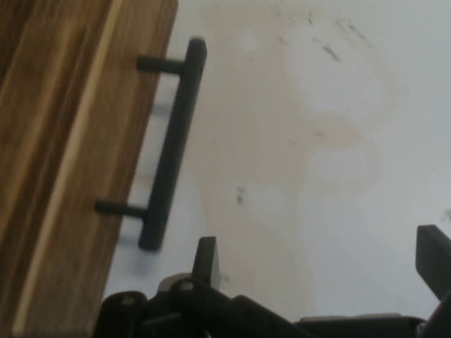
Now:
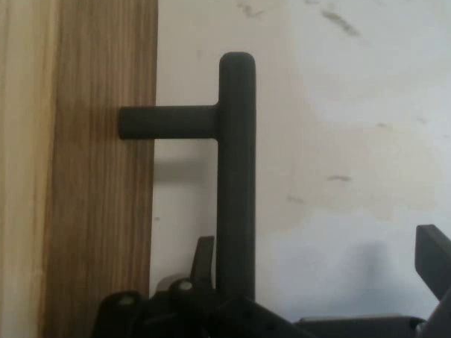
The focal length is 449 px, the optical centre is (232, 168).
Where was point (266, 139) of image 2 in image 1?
[282, 110]
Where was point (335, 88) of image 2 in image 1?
[325, 88]
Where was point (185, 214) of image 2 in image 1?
[229, 143]
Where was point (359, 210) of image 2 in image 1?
[328, 154]
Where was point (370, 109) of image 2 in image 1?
[343, 101]
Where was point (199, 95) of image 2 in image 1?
[248, 81]
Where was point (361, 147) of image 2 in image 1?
[335, 121]
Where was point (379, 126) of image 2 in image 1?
[346, 111]
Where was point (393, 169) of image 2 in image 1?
[351, 134]
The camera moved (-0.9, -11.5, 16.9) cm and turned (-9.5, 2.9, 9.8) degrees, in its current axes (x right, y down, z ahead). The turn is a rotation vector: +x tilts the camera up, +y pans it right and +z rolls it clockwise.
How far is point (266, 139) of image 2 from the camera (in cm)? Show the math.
Same point in image 1: (282, 110)
Lens distortion: small
With the camera's turn undone = (282, 110) rotated by (9.5, -2.9, -9.8) degrees = (243, 27)
Shift in y = 27 - 139 = -112 px
Pixels from centre = 27 - 168 = -141 px
Depth = (focal length * move down - pixels from centre * move ahead) / shift = (449 * (-11.5) - (-141) * 16.9) / (-112) = (-5163.5 - (-2382.9)) / (-112) = -2780.6 / (-112) = 24.8 cm
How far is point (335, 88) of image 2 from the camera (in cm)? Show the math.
Same point in image 1: (325, 88)
Lens distortion: small
With the camera's turn undone = (325, 88) rotated by (9.5, -2.9, -9.8) degrees = (283, -4)
Shift in y = -4 - 88 = -92 px
Pixels from centre = -4 - 168 = -172 px
Depth = (focal length * move down - pixels from centre * move ahead) / shift = (449 * (-11.5) - (-172) * 16.9) / (-92) = (-5163.5 - (-2906.8)) / (-92) = -2256.7 / (-92) = 24.5 cm
